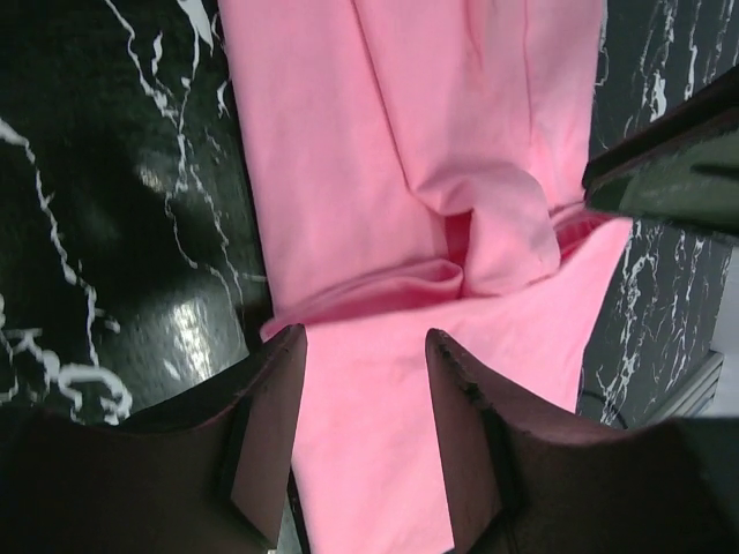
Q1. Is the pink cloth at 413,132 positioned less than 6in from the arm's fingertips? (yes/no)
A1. Yes.

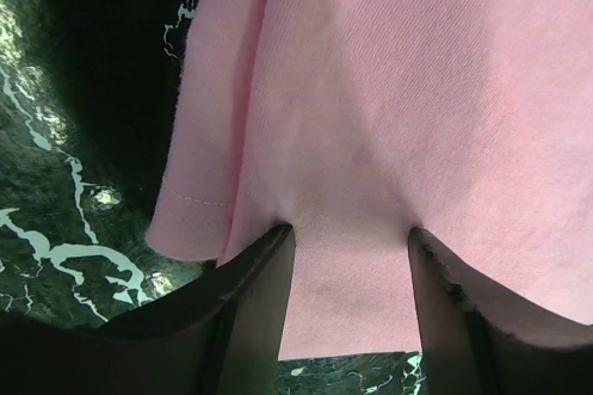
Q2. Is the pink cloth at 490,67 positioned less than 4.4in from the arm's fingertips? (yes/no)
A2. Yes.

